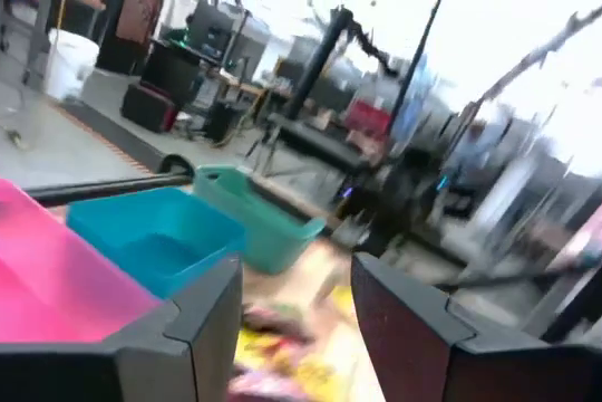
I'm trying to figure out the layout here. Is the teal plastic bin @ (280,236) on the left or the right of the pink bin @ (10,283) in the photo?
right
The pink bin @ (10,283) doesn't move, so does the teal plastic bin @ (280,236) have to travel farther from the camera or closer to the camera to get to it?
closer
